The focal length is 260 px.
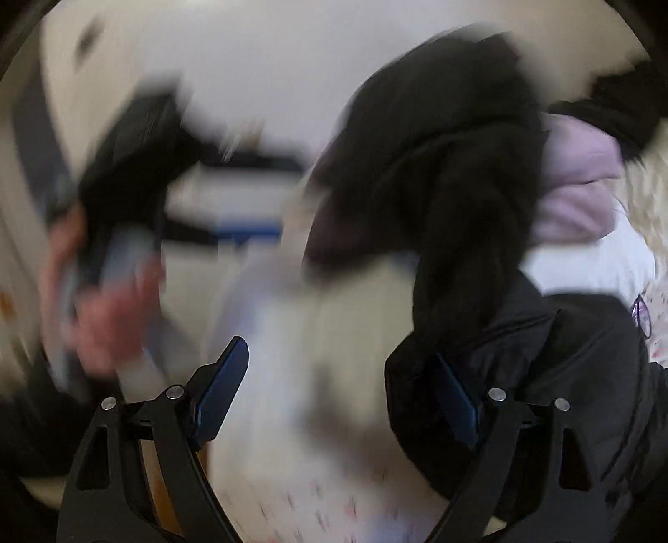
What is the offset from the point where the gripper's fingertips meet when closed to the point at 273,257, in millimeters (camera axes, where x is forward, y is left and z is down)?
(159, 67, -54)

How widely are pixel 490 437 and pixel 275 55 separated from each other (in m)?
0.508

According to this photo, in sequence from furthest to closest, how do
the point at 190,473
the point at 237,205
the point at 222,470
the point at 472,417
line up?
the point at 237,205 → the point at 222,470 → the point at 472,417 → the point at 190,473

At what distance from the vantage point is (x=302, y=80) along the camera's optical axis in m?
0.343

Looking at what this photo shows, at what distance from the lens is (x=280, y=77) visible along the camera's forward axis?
1.108ft

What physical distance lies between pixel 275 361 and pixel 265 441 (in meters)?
0.074

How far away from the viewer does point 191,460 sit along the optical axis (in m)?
0.040

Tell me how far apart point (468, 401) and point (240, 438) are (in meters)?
0.206

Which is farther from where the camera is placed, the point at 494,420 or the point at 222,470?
the point at 222,470

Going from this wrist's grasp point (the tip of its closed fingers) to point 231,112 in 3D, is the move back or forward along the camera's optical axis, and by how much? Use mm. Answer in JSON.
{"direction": "forward", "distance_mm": 235}

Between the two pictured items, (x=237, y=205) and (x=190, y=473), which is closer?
(x=190, y=473)

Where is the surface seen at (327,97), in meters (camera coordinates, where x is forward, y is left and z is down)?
(0.361, 0.007, -0.295)

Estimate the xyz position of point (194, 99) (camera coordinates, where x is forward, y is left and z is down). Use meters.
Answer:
(0.340, 0.249, -0.316)

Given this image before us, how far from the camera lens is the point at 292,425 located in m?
0.186

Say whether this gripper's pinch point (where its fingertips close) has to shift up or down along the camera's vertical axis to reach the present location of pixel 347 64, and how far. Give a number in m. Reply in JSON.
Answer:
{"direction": "up", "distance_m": 0.388}

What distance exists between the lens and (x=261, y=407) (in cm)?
19.7

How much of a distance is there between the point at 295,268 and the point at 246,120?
0.303m

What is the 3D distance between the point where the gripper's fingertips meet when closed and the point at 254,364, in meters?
0.121

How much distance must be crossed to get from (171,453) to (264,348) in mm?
185

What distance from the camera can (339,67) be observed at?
1.091 ft

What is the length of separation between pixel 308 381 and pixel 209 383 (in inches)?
5.46

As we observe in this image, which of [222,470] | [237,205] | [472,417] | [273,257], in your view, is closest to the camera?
[472,417]

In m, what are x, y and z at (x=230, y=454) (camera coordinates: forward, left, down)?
(0.179, 0.092, 0.165)

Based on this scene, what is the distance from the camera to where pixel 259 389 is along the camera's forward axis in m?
0.204

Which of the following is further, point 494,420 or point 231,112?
point 231,112

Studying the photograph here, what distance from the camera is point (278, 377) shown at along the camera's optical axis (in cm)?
20.6

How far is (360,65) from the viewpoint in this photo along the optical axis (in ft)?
1.085
